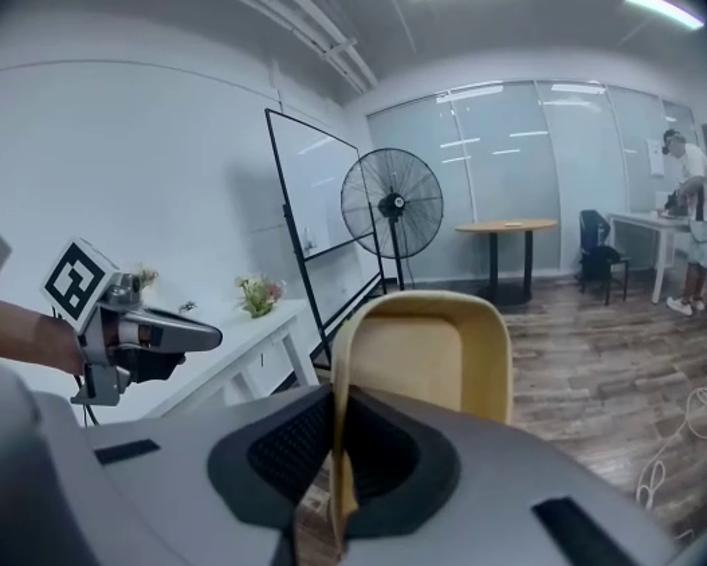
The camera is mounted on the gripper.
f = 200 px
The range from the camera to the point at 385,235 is 1.513 m.
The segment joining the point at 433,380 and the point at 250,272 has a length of 1.189 m.
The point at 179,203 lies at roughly 0.743 m from the camera.
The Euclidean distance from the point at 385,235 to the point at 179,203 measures 1.324 m.
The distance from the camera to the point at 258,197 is 1.172 m.
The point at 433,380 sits 0.142 m from the camera.
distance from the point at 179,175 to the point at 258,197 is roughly 0.504 m
